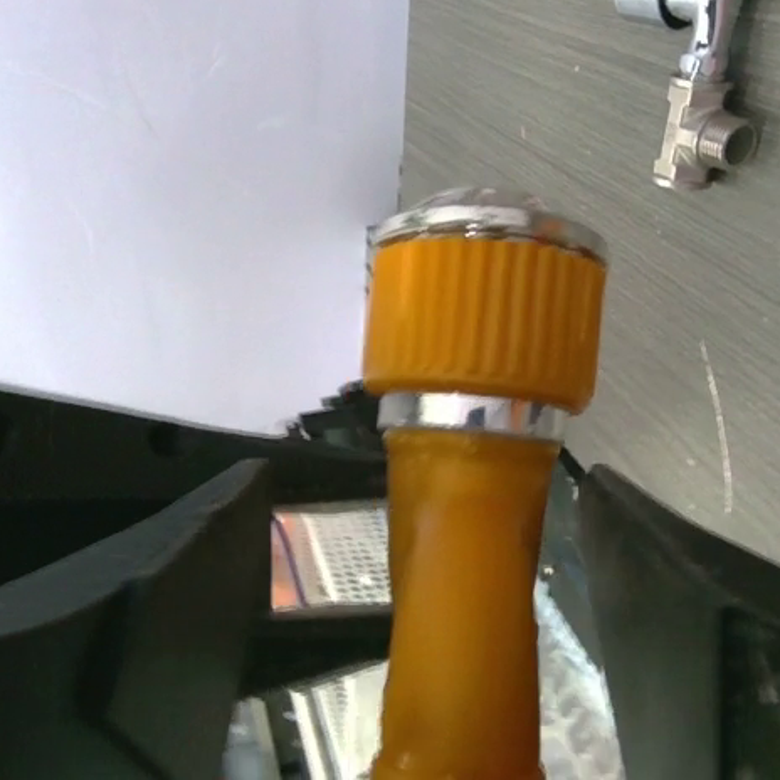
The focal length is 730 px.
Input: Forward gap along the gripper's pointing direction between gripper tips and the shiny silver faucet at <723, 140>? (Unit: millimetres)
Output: About 169 millimetres along the axis.
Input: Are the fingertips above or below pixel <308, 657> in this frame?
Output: The fingertips appear above pixel <308, 657> in the frame.
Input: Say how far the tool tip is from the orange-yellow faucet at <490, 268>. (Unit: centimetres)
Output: Something like 6.0 centimetres.
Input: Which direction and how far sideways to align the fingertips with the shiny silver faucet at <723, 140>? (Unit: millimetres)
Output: It comes to 115 millimetres to the right.
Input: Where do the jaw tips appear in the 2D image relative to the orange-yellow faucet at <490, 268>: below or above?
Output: In the 2D image, the jaw tips are below the orange-yellow faucet at <490, 268>.
